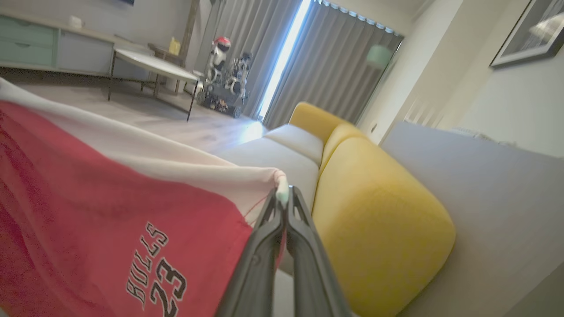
I'd like the distance from the camera to the point at x=425, y=215.
A) 25 cm
B) 37 cm
C) 55 cm
C
Of the point at x=163, y=70 and the point at x=369, y=66, which sits deeper in the scene?
A) the point at x=369, y=66
B) the point at x=163, y=70
A
Is the point at x=239, y=23 less than 700 cm away from where the picture was taken?
A) No
B) Yes
B
